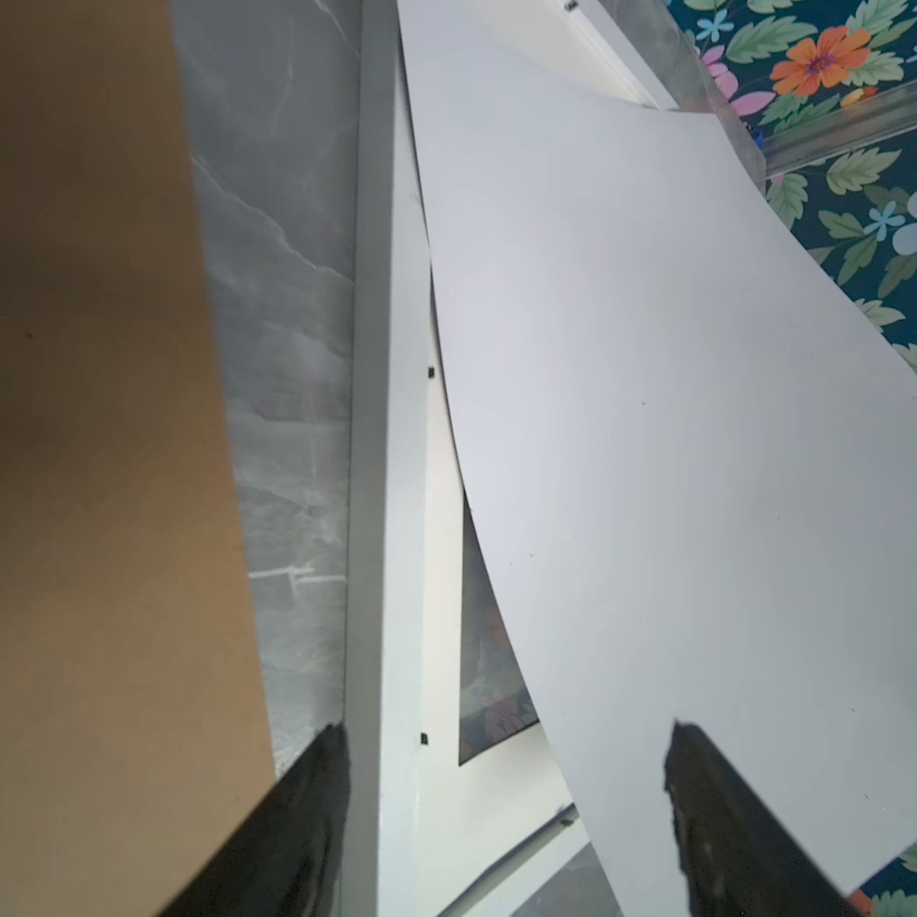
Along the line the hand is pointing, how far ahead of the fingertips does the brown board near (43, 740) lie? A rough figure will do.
approx. 1 in
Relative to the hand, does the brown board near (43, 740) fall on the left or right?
left
